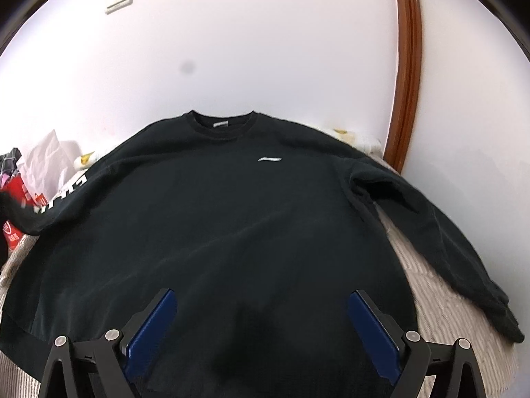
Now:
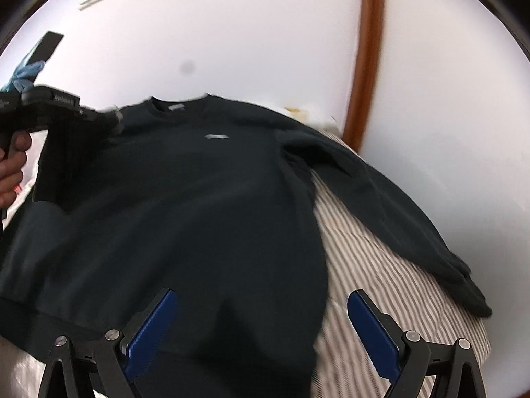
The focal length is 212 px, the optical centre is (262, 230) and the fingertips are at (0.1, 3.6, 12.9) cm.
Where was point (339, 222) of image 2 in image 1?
[409, 261]
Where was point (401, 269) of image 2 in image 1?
[457, 304]
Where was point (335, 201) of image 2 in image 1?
[402, 238]
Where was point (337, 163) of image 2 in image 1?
[405, 201]
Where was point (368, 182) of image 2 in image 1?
[434, 221]
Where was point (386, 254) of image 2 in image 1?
[447, 291]
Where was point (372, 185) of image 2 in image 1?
[437, 224]
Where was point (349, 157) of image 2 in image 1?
[415, 193]
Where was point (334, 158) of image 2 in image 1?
[403, 196]
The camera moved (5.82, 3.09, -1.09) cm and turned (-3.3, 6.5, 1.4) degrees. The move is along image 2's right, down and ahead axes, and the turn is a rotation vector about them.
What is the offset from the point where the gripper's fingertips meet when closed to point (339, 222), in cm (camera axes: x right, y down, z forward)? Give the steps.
Same point in image 1: (409, 261)
Lens distortion: too large to triangulate
Depth ≈ 21.3 cm
Right of the camera ≈ 8.1 cm
Down from the camera ≈ -0.8 cm
From the fingertips = (right, down, depth) - fingertips = (8.1, -0.8, 21.3) - (0.1, 3.6, 12.9) = (8.0, -4.4, 8.4) cm
Between the fingers? no
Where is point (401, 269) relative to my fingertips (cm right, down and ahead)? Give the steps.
Same point in image 1: (457, 304)
Lens distortion: too large to triangulate
Depth ≈ 17.5 cm
Right of the camera ≈ 13.7 cm
Down from the camera ≈ 3.9 cm
From the fingertips = (right, down, depth) - fingertips = (13.7, 3.9, 17.5) - (0.1, 3.6, 12.9) = (13.6, 0.3, 4.6) cm
Between the fingers? no
